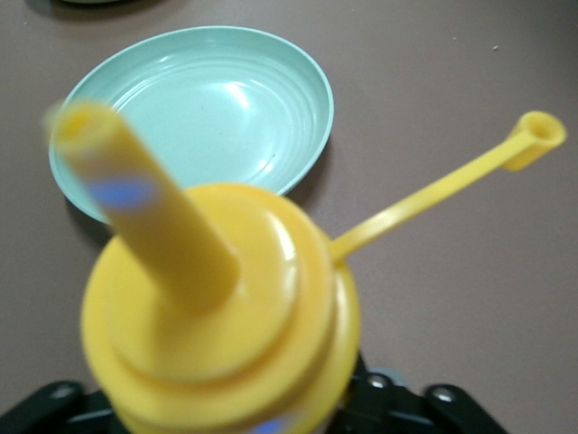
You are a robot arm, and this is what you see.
What's the camera's distance to the spot at pixel <552, 116> (mm)? Roughly is fine. -> 261mm
Is the spot at pixel <414, 100> out past 100mm from the camera? (yes/no) -> yes
Note to self: check how much farther the spot at pixel <434, 93> is from the camera than the spot at pixel <432, 179>. I need it in mm. Roughly is fine. -> 42mm
How far into the scene is the spot at pixel <410, 174>, counting from the camera (mm)? Roughly is fine. -> 241mm
